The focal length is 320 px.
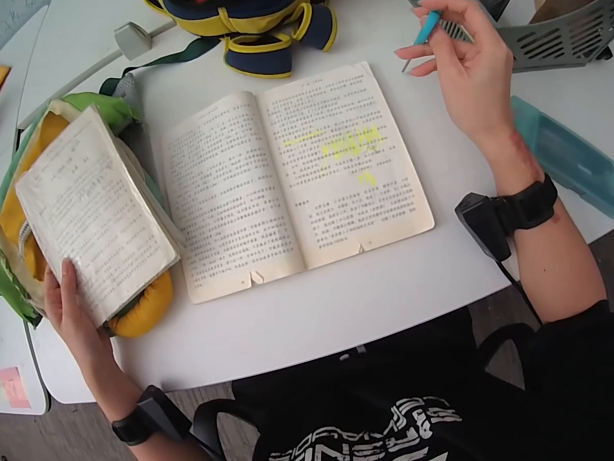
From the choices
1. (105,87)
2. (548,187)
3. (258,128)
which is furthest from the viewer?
(105,87)

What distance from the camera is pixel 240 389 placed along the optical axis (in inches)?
20.26

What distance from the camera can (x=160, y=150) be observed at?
13.92 inches

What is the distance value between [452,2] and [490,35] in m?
0.041

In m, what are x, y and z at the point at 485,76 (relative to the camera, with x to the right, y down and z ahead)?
(0.137, -0.122, 0.199)

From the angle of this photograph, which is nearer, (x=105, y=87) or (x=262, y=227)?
(x=262, y=227)

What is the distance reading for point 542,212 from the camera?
0.738 ft

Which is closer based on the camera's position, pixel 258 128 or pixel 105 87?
pixel 258 128

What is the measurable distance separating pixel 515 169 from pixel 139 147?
15.88 inches

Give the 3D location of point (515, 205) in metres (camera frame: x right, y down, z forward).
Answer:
(0.184, -0.024, 0.239)

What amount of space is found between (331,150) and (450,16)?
0.183m

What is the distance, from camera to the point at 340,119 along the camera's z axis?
1.069ft

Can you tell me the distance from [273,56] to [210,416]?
1.715ft

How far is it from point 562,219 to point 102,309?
18.22 inches

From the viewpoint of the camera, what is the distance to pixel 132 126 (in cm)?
33.4

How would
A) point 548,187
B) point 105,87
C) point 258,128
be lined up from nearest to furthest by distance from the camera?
point 548,187, point 258,128, point 105,87

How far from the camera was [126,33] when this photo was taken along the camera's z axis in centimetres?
33.9

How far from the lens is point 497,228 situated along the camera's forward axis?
0.848 ft

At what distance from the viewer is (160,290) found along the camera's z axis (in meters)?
0.302

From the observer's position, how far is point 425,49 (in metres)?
0.243

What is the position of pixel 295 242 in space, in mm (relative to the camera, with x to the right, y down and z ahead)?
(-11, 12, 311)

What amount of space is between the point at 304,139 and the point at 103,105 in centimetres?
26.7
